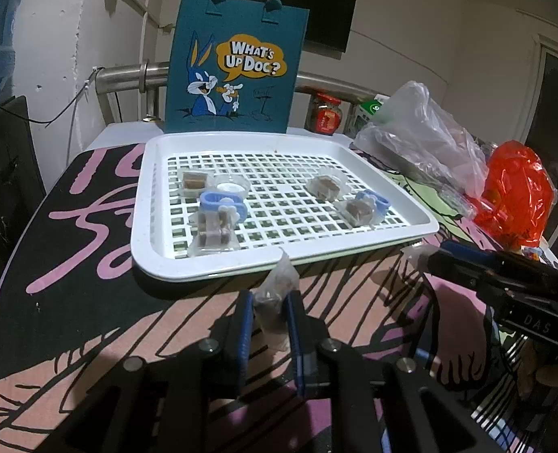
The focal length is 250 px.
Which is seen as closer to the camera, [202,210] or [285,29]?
[202,210]

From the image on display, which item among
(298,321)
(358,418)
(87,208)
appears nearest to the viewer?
(358,418)

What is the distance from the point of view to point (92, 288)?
0.464ft

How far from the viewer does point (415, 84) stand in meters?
0.38

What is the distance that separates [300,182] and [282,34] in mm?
335

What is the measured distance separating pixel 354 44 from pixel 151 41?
4.572ft

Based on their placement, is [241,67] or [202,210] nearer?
[202,210]

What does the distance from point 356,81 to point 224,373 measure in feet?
6.78

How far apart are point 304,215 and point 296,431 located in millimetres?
193

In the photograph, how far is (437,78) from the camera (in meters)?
1.79

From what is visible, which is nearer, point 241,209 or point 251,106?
point 241,209

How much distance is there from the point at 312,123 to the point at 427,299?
50.5 cm

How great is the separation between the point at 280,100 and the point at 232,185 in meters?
0.30

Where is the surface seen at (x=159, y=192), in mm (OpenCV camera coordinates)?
(-119, -35, 227)

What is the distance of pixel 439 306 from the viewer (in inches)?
7.73

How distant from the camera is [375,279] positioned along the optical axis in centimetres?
21.2

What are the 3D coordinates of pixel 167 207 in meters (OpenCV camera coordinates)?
(-0.105, -0.018, 0.217)

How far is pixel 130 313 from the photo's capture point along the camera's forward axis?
0.14 meters

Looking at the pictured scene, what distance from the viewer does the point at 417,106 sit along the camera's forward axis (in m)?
0.40

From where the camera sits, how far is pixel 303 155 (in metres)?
0.39

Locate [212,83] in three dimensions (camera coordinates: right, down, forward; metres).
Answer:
(-0.125, -0.276, 0.409)

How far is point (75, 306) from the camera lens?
0.408ft

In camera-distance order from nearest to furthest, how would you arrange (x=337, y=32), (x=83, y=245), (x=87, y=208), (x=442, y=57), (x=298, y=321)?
(x=298, y=321)
(x=83, y=245)
(x=87, y=208)
(x=337, y=32)
(x=442, y=57)
